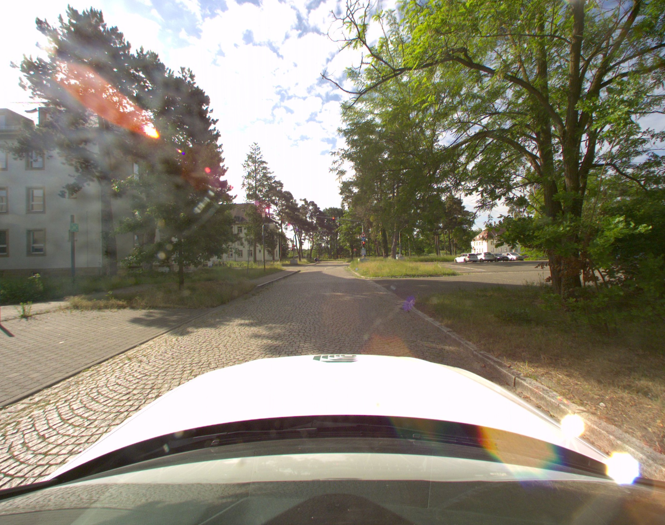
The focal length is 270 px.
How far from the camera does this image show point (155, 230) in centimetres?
1215

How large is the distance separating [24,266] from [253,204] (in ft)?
121

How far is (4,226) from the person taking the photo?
2146 cm

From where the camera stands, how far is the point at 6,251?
22857 millimetres

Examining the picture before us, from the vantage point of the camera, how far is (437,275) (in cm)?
1866

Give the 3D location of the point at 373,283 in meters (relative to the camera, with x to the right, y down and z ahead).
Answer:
(2.34, 1.17, 15.25)

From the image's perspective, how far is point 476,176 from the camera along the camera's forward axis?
4.69 m

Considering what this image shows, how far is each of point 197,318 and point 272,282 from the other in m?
9.56

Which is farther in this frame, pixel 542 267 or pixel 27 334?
pixel 27 334

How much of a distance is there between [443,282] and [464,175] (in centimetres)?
978

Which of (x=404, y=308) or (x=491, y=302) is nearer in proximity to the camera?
(x=491, y=302)

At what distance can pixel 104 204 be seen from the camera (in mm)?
18589

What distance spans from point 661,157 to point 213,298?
44.9 ft

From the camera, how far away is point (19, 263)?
2157cm

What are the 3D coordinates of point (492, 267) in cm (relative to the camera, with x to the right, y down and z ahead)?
(1441, 43, 2406)

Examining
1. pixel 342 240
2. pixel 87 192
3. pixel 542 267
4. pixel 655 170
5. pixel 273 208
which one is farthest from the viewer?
pixel 342 240

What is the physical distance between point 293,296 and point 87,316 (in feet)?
20.1

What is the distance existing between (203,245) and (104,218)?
1808cm

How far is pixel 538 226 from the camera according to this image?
13.3 feet

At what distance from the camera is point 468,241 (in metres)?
9.04

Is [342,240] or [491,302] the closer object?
[491,302]

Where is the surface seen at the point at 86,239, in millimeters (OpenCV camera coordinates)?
(-19958, -1864, 21471)

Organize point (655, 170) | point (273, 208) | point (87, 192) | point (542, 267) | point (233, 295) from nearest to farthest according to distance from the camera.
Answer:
point (542, 267)
point (655, 170)
point (233, 295)
point (87, 192)
point (273, 208)
